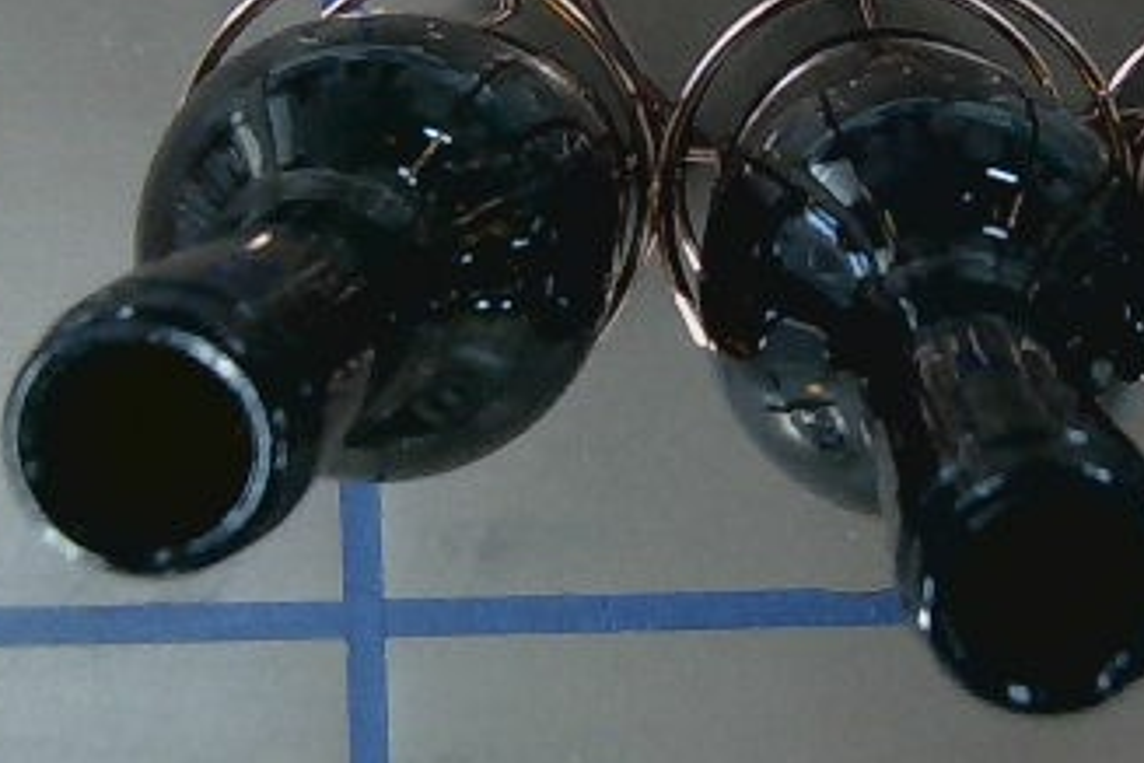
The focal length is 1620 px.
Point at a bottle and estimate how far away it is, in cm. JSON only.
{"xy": [386, 201], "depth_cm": 20.4}
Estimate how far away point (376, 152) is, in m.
0.221
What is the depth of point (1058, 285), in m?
0.227
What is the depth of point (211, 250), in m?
0.163
